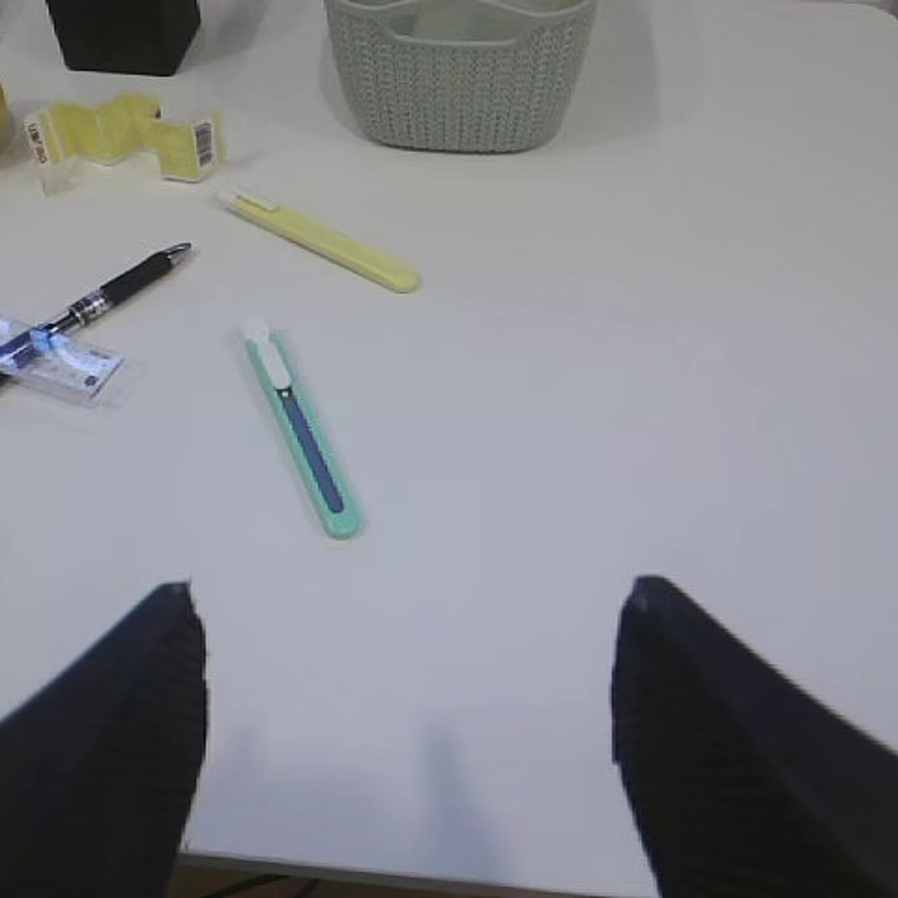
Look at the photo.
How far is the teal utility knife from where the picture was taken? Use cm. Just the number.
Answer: 42
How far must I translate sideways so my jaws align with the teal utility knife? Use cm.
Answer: left: 5
